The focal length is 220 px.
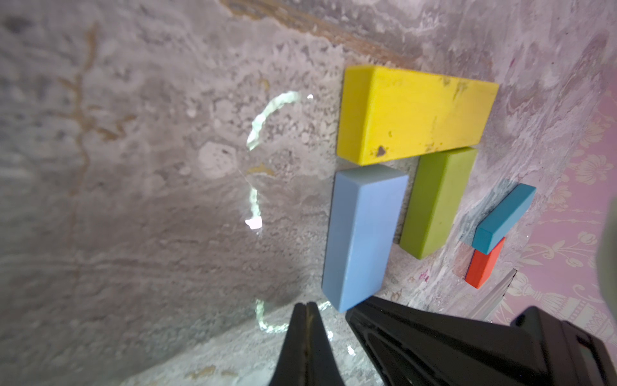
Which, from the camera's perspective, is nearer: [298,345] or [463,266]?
[298,345]

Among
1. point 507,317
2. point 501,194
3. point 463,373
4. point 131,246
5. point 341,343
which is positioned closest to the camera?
point 131,246

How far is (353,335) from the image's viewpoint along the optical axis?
15.1cm

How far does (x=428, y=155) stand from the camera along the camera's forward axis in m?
0.11

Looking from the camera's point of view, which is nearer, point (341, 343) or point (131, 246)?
point (131, 246)

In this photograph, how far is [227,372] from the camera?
95mm

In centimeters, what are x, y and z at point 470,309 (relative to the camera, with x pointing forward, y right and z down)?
(36.6, 27.9, 19.0)

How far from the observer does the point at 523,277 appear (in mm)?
509

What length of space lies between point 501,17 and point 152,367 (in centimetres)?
21.2

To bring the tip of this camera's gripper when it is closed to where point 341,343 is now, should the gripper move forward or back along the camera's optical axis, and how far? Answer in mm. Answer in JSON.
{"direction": "forward", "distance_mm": 50}

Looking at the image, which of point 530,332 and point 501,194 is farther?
point 501,194

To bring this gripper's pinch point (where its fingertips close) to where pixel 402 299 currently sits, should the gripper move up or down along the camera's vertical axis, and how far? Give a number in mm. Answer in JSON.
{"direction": "down", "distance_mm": 34}

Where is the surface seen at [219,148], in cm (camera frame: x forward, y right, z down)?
(6.1, -2.4, -1.1)

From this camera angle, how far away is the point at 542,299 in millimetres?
488

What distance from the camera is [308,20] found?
6.2 centimetres

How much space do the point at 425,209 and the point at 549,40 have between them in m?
0.16

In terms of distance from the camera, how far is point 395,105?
72 millimetres

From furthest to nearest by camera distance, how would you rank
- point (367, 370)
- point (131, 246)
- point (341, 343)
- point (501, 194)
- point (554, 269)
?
point (554, 269), point (501, 194), point (367, 370), point (341, 343), point (131, 246)

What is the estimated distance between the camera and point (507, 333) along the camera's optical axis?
0.10 metres

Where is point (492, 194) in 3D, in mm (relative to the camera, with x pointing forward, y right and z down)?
(210, 181, 4)

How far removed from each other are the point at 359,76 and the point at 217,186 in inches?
2.13

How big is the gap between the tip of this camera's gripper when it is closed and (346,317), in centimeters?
4.6

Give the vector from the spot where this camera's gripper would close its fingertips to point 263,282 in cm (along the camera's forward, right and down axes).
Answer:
(-0.8, -1.7, -1.5)

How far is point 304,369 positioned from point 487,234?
9.18 inches

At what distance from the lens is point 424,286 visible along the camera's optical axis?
0.647 feet

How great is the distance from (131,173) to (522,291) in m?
0.77

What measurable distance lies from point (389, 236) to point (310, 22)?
8.3 centimetres
